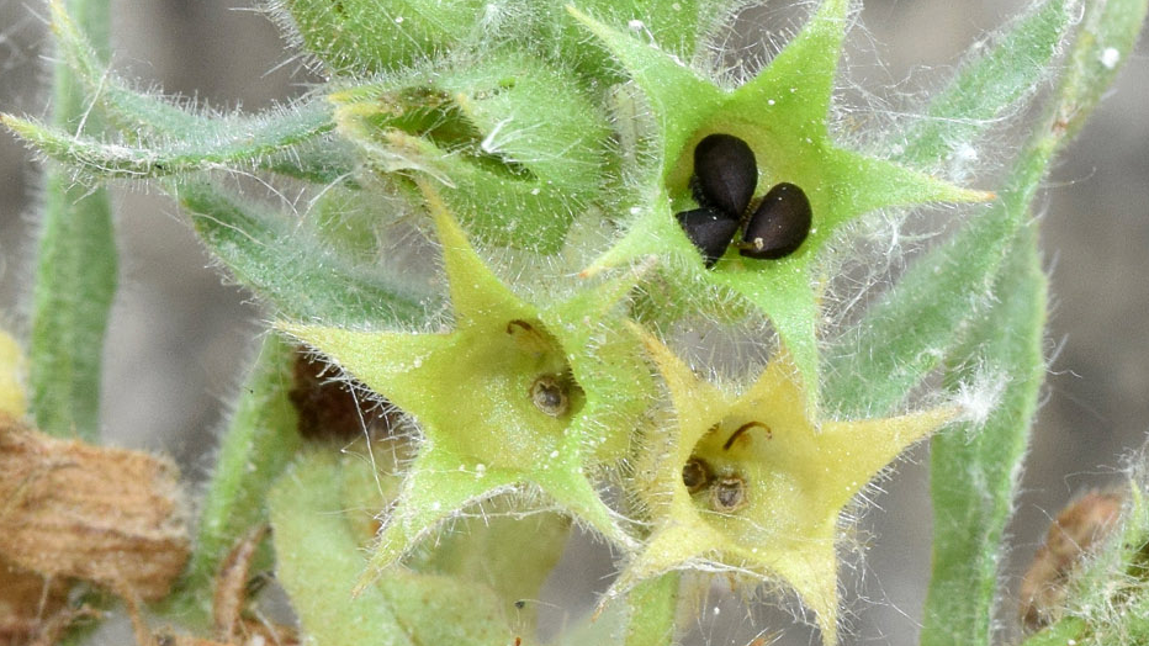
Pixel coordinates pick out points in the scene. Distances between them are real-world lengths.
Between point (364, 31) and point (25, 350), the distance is 3 centimetres.
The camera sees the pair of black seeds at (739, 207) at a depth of 9 centimetres.
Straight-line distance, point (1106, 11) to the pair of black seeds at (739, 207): 2 centimetres.
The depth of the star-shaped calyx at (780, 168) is 9 centimetres.
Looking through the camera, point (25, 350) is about 12 centimetres away.
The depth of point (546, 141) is 9 centimetres.
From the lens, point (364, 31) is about 9 centimetres away.
